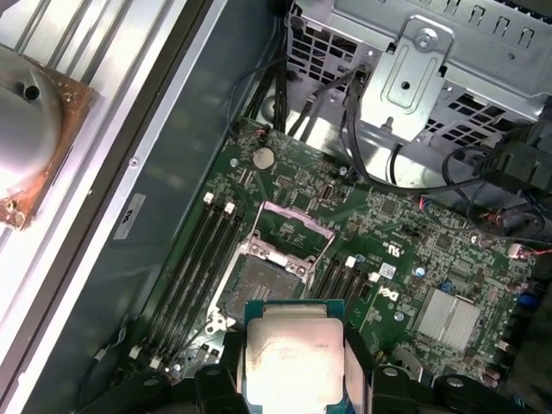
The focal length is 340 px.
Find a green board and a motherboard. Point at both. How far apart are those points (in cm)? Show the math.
Green board: pixel (380, 228), depth ≈ 31.2 cm
Motherboard: pixel (285, 223), depth ≈ 31.3 cm
Offset across the image ≈ 8.8 cm
Depth offset = 31.3 - 31.2 = 0.1 cm
Straight-line distance = √(offset across the image² + depth offset²) = √(8.8² + 0.1²) = 8.8 cm
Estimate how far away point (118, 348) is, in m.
0.296
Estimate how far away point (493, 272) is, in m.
0.308
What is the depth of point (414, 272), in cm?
30.8
